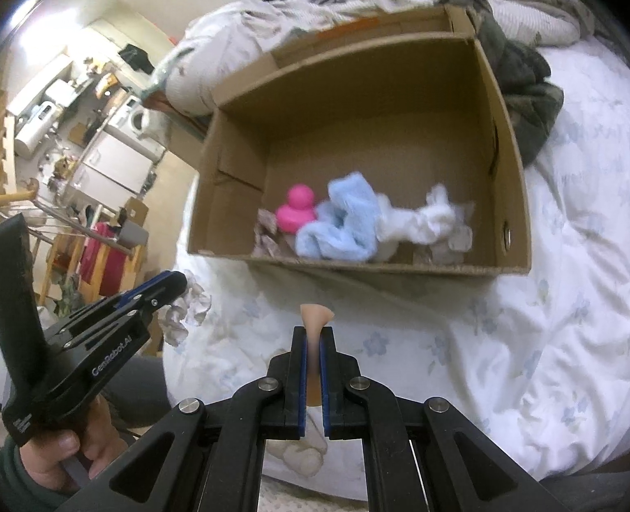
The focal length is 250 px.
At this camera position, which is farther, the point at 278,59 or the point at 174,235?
the point at 174,235

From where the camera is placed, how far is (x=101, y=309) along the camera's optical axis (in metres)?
0.144

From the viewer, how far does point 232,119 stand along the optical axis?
27.2cm

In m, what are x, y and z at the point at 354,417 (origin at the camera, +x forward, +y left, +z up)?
(0.063, -0.012, -0.047)

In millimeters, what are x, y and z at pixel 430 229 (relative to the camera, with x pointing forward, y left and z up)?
(183, -91, 21)

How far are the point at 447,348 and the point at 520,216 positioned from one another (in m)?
0.120

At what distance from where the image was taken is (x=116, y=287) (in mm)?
1270

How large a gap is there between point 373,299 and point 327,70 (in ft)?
0.717

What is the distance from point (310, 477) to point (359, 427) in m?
0.203

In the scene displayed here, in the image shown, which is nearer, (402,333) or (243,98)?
(402,333)

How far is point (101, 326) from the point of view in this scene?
0.326 feet

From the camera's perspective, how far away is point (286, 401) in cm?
6.9

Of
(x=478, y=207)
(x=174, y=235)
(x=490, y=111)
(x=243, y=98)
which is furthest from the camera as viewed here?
(x=174, y=235)

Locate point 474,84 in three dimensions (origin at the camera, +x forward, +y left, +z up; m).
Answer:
(0.157, -0.146, 0.160)

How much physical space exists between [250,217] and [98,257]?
5.467 feet

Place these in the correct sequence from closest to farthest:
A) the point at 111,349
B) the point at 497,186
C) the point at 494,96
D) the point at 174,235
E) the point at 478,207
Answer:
the point at 111,349 → the point at 494,96 → the point at 497,186 → the point at 478,207 → the point at 174,235

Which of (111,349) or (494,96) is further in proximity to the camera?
(494,96)

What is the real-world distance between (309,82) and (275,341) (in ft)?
0.883

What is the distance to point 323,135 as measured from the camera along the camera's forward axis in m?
0.292

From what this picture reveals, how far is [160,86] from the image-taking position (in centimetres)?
41.6

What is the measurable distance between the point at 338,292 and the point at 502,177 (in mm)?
177

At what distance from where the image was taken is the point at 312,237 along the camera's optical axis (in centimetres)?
21.5

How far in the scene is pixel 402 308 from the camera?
0.205 metres
